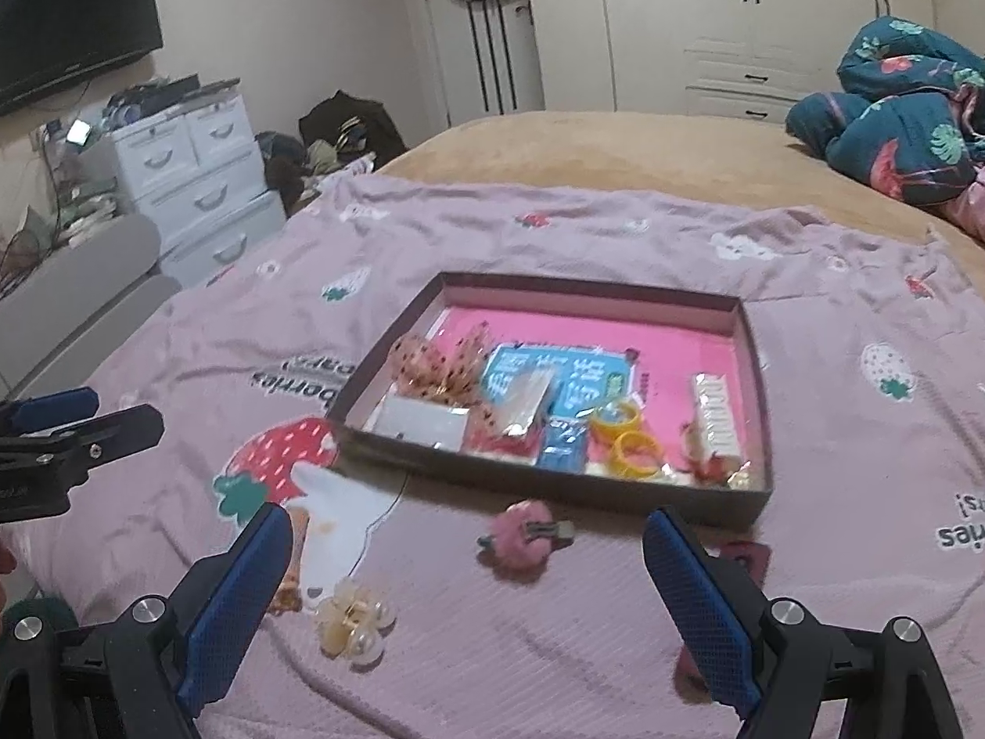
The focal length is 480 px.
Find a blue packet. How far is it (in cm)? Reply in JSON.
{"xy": [563, 444], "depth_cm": 30.1}
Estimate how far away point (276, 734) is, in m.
0.191
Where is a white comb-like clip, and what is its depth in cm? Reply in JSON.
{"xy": [714, 417], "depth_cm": 28.3}
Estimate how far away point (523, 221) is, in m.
0.622
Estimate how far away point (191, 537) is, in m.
0.295
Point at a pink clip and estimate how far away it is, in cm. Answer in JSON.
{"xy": [523, 542], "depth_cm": 24.6}
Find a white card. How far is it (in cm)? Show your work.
Pixel: (421, 421)
Edges: (378, 413), (465, 431)
Size in the image = √((465 − 378)² + (431 − 413)²) = 89 px
Real size ≈ 6.4 cm
Distance = focal length × real size / size in the image = 480 × 6.4 / 89 = 34.5 cm
